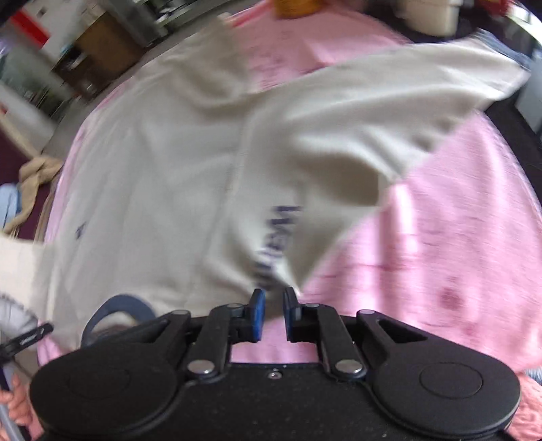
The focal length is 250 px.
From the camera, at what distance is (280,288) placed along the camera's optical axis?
0.160m

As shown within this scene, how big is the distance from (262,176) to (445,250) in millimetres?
143

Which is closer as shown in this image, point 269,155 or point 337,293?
point 337,293

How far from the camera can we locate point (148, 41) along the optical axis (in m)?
1.508

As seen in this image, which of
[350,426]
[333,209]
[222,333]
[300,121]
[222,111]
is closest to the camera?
[350,426]

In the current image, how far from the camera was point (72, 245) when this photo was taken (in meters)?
0.279

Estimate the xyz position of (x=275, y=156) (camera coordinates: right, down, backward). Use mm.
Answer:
(-1, -62, -194)

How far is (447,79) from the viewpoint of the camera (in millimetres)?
164

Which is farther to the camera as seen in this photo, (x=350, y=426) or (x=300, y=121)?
(x=300, y=121)

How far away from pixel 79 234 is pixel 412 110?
418 millimetres

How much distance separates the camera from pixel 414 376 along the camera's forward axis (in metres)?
0.048

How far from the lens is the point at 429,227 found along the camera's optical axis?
0.142m

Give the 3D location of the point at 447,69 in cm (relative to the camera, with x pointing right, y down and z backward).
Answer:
(17.1, -16.4, -16.7)

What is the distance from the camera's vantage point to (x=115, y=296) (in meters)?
0.207

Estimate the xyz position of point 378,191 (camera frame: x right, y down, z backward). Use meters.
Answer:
(0.067, -0.028, -0.156)

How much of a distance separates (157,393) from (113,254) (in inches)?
9.52

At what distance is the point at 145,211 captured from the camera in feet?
0.759

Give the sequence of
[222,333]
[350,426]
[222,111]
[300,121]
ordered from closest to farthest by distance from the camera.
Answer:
[350,426] → [222,333] → [300,121] → [222,111]

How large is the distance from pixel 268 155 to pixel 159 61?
39.1 centimetres

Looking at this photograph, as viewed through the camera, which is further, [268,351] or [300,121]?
[300,121]

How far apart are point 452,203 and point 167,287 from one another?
0.226 m

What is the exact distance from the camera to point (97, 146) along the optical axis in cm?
35.2

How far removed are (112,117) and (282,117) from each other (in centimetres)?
38.1
